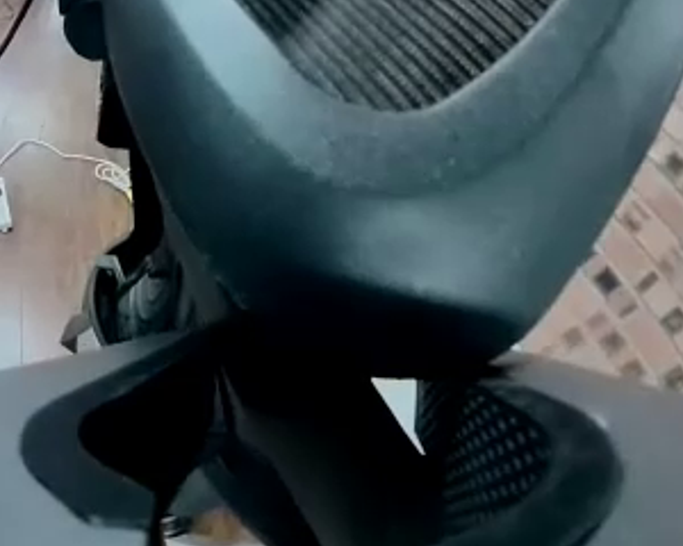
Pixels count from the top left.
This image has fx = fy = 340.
the point at (69, 194) camera distance = 1.028 m
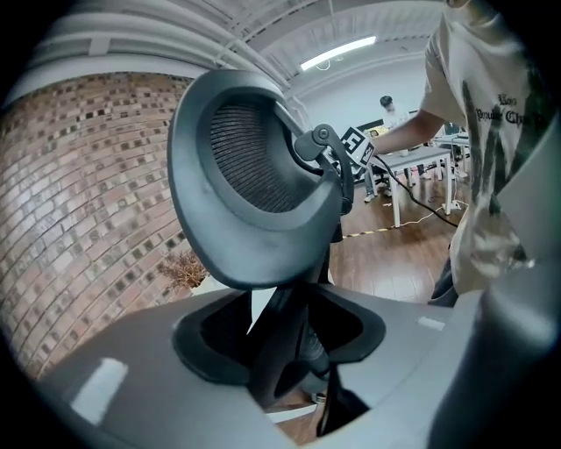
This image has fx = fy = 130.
the point at (344, 260) camera distance = 1.309 m
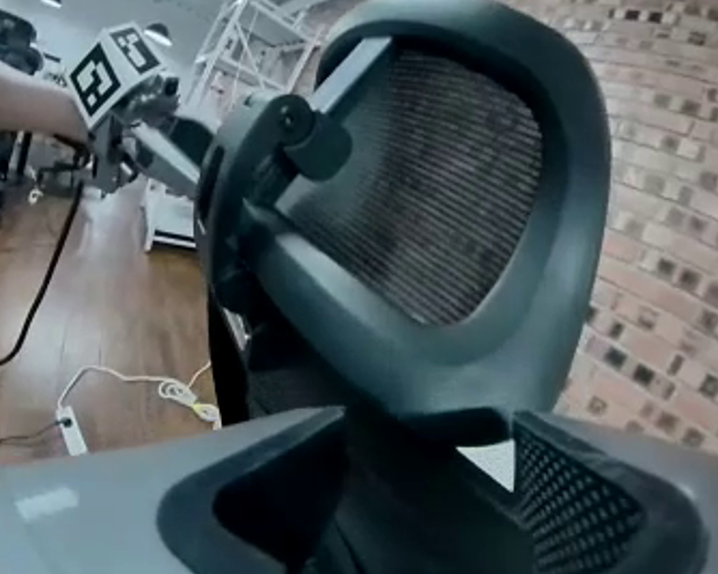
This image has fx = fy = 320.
the point at (693, 31) camera distance = 0.419 m
